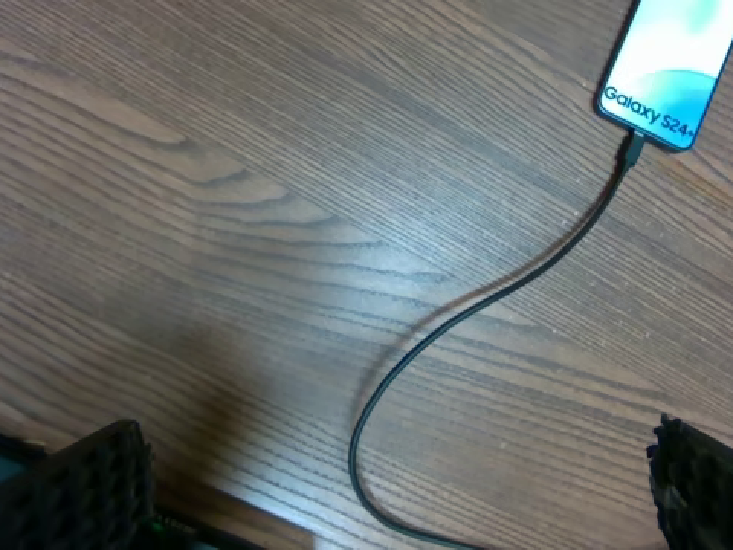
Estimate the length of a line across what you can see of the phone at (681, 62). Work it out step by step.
True span ≈ 7.3 cm
Opposite edges: (624, 39), (719, 78)
Apparent span = sqrt((719 - 624)^2 + (78 - 39)^2) = 103 px
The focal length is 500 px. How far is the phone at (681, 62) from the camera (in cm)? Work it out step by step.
Depth = focal length * true span / apparent span = 500 * 7.3 / 103 = 35.4 cm
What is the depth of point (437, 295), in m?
0.322
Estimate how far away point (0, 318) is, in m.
0.289
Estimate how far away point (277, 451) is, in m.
0.310
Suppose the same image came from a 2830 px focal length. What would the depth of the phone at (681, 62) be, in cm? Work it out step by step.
Depth = focal length * true span / apparent span = 2830 * 7.3 / 103 = 200.6 cm
